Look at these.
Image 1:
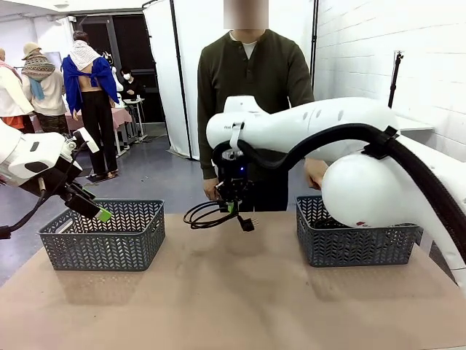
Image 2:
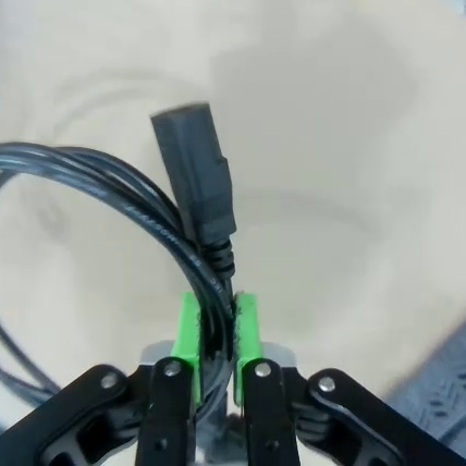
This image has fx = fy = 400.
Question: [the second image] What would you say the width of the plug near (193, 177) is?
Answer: 0.017 m

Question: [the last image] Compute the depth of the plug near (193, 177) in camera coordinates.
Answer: 0.115 m

